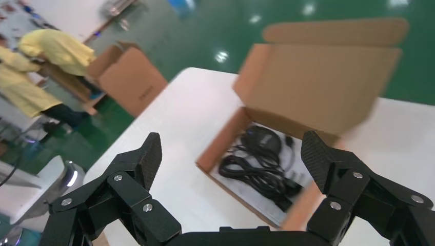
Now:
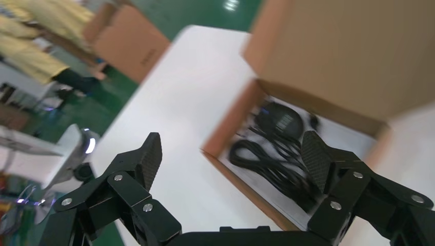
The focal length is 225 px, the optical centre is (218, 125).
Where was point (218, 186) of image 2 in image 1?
[208, 195]
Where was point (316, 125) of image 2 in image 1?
[290, 143]
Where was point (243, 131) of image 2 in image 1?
[232, 149]
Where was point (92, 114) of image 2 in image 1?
[78, 148]
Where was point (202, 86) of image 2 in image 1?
[197, 114]
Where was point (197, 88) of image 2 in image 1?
[192, 116]
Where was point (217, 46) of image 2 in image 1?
[211, 83]
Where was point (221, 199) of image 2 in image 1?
[210, 205]
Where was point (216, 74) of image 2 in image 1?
[209, 105]
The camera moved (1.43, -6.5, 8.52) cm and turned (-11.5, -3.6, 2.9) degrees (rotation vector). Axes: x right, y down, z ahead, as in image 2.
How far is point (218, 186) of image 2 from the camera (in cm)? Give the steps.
In image 1: (208, 195)
Lens distortion: small
Without the rotation = (208, 195) rotated by (11.5, 3.6, -2.9) degrees = (225, 148)
Disparity in y = 148 - 186 = -38 px
Pixels from centre = 148 - 125 = 23 px
Depth = (focal length * move down - pixels from centre * move ahead) / disparity = (225 * (-6.5) - 23 * 8.52) / (-38) = (-1462.5 - 195.96) / (-38) = -1658.46 / (-38) = 43.6 cm
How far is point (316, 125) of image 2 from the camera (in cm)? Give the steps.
In image 1: (290, 143)
Lens distortion: small
Without the rotation = (290, 143) rotated by (11.5, 3.6, -2.9) degrees = (306, 93)
Disparity in y = 93 - 125 = -32 px
Pixels from centre = 93 - 125 = -32 px
Depth = (focal length * move down - pixels from centre * move ahead) / disparity = (225 * (-6.5) - (-32) * 8.52) / (-32) = (-1462.5 - (-272.64)) / (-32) = -1189.86 / (-32) = 37.2 cm
